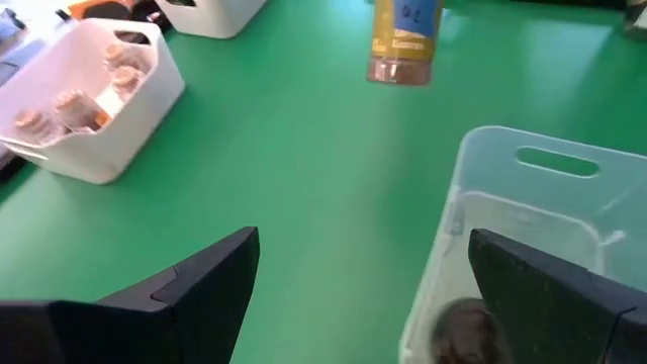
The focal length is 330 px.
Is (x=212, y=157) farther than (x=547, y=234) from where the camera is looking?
Yes

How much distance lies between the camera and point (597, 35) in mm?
395

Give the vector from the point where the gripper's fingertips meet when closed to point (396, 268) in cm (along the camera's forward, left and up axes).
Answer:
(17.4, -5.1, -5.3)

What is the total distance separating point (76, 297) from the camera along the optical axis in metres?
0.311

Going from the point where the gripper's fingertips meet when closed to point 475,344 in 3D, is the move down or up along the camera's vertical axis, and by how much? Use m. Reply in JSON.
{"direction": "down", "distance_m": 0.053}

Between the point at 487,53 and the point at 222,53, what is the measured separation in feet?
1.197

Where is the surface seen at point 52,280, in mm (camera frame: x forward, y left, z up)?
(324, 275, -95)

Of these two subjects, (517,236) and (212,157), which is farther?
(212,157)

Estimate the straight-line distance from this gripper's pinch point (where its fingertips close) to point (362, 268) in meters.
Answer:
0.187

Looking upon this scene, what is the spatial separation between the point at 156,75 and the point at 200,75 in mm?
76

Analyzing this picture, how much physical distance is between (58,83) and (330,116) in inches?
13.79

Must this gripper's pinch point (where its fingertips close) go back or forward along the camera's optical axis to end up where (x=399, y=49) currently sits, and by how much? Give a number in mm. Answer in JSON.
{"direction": "forward", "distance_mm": 96}

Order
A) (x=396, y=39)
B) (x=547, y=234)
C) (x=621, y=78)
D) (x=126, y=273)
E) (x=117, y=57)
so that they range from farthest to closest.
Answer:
(x=117, y=57), (x=621, y=78), (x=126, y=273), (x=547, y=234), (x=396, y=39)

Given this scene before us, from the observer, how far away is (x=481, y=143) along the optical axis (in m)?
0.254

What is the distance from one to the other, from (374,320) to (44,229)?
1.209 ft

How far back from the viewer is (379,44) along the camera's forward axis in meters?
0.210

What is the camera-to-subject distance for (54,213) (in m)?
0.368

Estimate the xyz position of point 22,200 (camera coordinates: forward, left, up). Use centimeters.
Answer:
(38.6, 36.2, -1.8)

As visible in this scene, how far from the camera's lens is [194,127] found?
1.344 feet

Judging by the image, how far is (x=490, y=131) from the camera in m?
0.245

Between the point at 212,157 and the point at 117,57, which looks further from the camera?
the point at 117,57

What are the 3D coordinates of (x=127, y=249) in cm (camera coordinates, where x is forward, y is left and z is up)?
(33.1, 20.2, -6.5)

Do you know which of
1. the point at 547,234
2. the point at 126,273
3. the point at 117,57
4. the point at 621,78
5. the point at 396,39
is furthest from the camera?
the point at 117,57

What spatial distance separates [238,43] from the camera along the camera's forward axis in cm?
49.1

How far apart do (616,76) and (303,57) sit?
0.369 metres

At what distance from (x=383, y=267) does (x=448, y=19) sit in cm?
36.4

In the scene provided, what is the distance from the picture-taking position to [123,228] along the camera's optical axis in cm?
34.5
